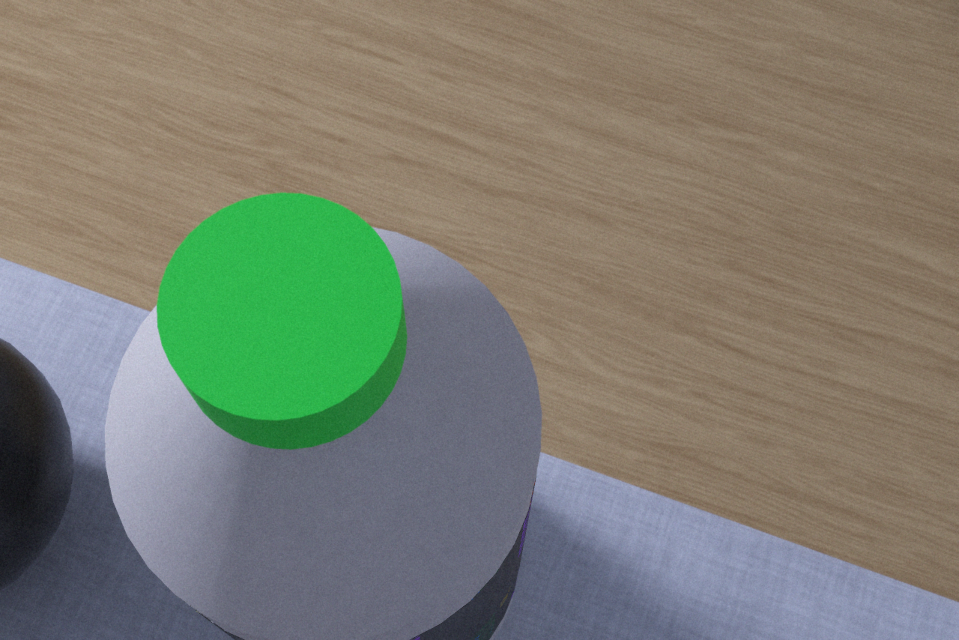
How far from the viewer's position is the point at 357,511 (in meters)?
0.18

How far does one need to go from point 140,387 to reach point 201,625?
130 mm

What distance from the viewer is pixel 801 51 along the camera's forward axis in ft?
4.35

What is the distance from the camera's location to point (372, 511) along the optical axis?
7.04 inches

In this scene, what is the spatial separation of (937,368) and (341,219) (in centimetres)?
113.2

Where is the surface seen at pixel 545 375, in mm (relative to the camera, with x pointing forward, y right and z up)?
(1197, 62, -51)

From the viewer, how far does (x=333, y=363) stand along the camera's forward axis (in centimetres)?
15.5

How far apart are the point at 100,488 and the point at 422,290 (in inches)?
6.28

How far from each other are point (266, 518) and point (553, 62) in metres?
1.18

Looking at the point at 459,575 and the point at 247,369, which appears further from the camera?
the point at 459,575

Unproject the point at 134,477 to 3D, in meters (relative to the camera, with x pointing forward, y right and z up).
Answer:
(0.193, -0.052, -0.024)

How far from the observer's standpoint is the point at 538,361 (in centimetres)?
120.1

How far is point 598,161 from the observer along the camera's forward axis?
1.28 meters

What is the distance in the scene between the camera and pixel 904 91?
1.31 metres

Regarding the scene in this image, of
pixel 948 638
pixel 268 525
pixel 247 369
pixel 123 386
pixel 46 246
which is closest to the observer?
pixel 247 369

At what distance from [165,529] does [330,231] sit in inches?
2.27

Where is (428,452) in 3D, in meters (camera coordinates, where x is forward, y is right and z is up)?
(0.181, -0.007, -0.019)

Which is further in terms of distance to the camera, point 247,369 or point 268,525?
point 268,525

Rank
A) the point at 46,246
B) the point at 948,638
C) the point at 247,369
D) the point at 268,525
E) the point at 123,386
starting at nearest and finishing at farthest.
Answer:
the point at 247,369
the point at 268,525
the point at 123,386
the point at 948,638
the point at 46,246

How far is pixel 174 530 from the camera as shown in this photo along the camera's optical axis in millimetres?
188

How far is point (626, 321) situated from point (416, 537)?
1042 millimetres

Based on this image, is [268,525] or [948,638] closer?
[268,525]

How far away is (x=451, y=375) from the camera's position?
0.18 m
